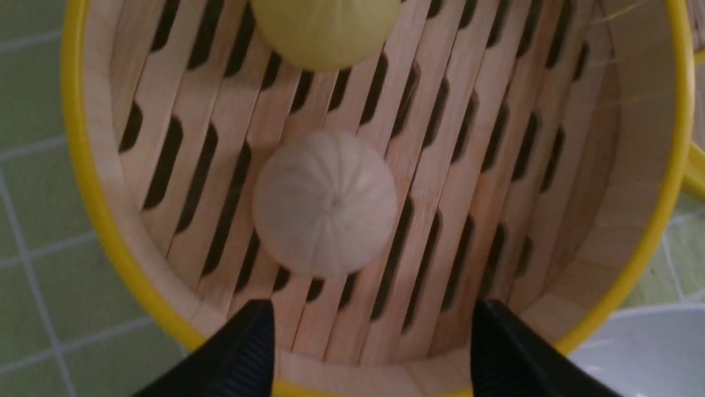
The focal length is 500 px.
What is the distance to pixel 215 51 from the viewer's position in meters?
0.191

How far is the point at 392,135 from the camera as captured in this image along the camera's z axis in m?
0.208

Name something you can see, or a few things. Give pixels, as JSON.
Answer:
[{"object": "greyish-white bun", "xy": [325, 203]}]

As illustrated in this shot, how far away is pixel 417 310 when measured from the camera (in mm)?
215

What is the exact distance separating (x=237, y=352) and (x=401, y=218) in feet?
0.429

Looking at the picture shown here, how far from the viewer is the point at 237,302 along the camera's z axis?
0.196 meters

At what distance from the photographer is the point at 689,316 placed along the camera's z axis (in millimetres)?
255

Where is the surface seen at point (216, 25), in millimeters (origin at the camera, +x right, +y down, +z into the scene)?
(-53, -69, 191)

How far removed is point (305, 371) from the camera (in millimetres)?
194

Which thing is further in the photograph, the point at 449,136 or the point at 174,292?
the point at 449,136

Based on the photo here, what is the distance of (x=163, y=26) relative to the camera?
0.188 metres

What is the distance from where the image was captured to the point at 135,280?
0.510ft

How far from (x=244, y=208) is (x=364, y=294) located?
0.061m

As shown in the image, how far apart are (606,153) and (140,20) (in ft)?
0.660

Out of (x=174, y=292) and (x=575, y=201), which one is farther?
(x=575, y=201)

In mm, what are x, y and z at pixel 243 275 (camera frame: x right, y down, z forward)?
(-44, 28, 198)

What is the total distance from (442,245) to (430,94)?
2.54 inches
